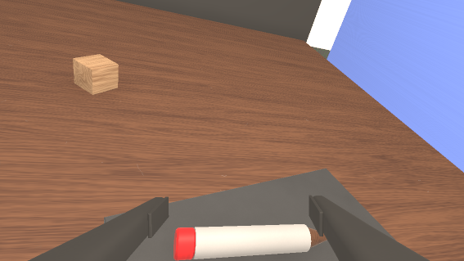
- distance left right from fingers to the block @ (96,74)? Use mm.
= 185 left
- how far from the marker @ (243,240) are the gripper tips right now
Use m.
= 0.021
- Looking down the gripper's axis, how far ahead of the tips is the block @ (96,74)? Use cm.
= 17.8
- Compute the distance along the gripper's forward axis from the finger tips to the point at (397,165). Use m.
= 0.240
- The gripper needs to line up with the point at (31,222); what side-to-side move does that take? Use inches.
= 5.8 left
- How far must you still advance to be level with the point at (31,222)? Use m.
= 0.036
